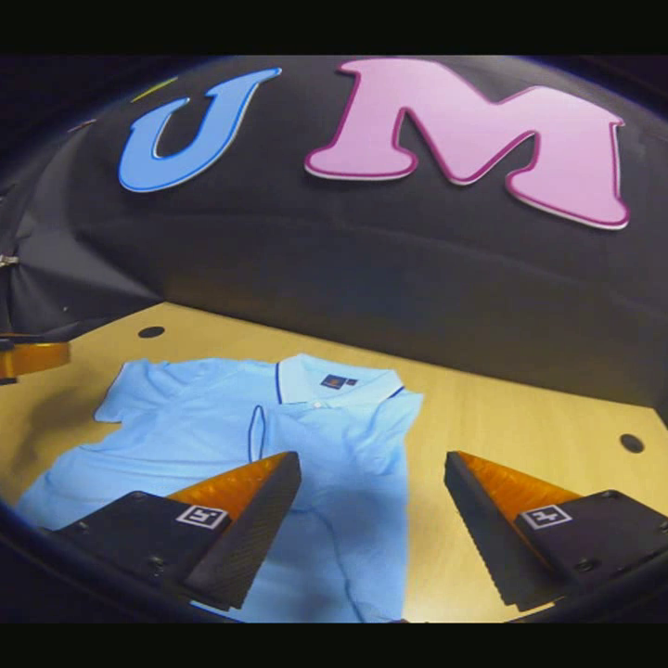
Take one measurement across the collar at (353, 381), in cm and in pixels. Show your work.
Physical span ≈ 19.0 cm
Endpoints: (275, 377), (403, 385)
Apparent span = √((403 − 275)² + (385 − 377)²) = 128 px
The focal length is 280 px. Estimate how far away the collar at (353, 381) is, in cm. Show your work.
Depth = focal length × physical span / apparent span = 280 × 19.0 / 128 = 41.6 cm
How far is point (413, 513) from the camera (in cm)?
23.5
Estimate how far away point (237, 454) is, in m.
0.27
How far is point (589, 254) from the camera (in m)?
0.24
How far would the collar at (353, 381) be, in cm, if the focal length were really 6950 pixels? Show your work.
Depth = focal length × physical span / apparent span = 6950 × 19.0 / 128 = 1031.6 cm
